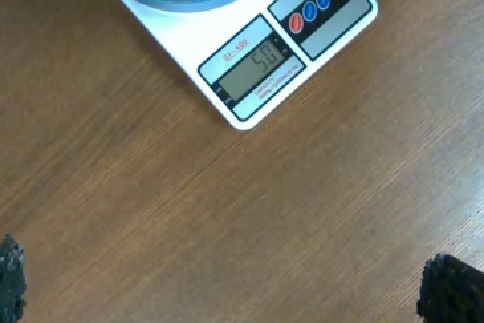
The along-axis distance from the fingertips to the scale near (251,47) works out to 0.256 metres.
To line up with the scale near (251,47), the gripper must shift right.
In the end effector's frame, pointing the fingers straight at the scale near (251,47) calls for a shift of 0.016 metres to the right and 0.024 metres down.
